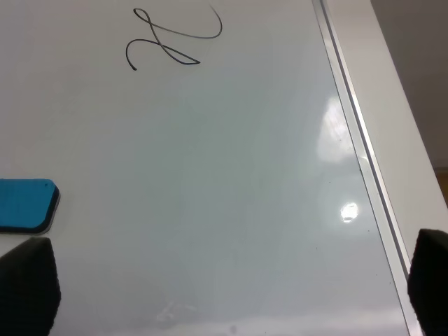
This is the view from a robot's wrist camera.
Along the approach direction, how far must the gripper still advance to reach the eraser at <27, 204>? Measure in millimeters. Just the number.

277

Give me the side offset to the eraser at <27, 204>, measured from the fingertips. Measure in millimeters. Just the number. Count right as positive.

-185

